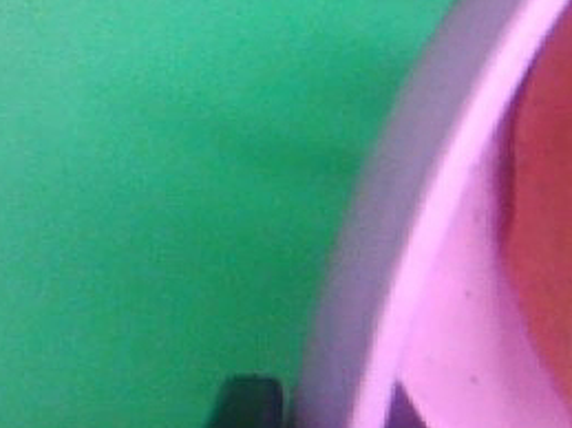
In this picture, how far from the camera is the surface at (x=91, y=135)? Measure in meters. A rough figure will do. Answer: Looks like 0.23 m.
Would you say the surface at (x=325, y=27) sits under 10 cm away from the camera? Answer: no
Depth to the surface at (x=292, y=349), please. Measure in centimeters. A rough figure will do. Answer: The depth is 26 cm.
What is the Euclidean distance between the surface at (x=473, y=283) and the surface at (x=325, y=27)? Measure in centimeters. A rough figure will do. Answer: Looks like 14 cm.
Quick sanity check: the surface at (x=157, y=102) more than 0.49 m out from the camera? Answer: no
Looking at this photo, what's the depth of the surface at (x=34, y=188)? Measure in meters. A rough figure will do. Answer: Around 0.22 m.
